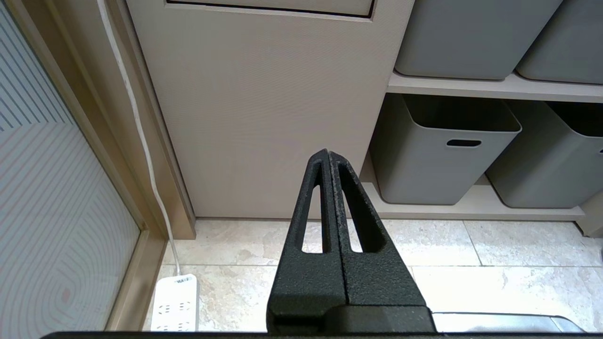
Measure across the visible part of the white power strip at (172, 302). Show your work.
Actual span ≈ 9.7 cm
Edge pixels: (154, 302), (197, 303)
Span in the image = √((197 − 154)² + (303 − 302)²) = 43 px
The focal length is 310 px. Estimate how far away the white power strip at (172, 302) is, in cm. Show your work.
Depth = focal length × actual span ÷ span in the image = 310 × 9.7 ÷ 43 = 69.9 cm
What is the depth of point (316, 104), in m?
0.563
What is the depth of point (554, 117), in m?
0.717
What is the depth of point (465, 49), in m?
0.528
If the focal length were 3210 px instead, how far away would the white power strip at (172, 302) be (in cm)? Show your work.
Depth = focal length × actual span ÷ span in the image = 3210 × 9.7 ÷ 43 = 724.1 cm
